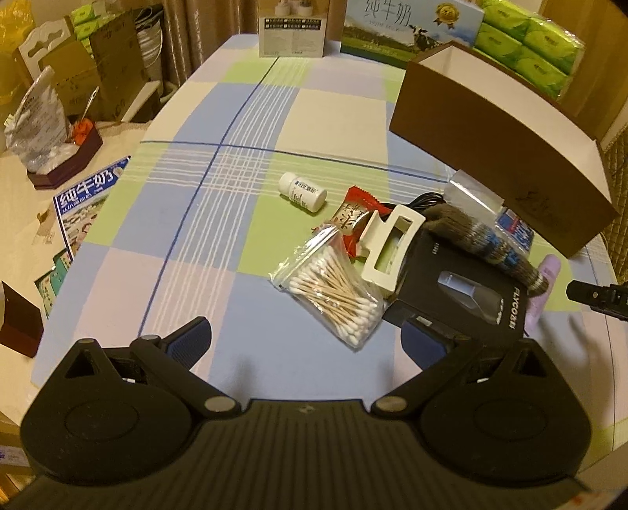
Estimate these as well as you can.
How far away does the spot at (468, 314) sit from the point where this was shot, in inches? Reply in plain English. The depth of the spot at (468, 314) is 8.1in.
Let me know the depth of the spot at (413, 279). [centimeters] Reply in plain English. The estimated depth of the spot at (413, 279) from the camera is 22.1cm.
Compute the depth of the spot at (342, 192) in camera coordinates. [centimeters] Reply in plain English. Looking through the camera, the spot at (342, 192) is about 32.3cm away.
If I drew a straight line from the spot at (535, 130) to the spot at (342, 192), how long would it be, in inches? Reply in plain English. The Euclidean distance from the spot at (535, 130) to the spot at (342, 192) measures 17.3in.
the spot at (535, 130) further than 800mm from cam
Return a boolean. False
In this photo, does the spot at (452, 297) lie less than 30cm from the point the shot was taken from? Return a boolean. True
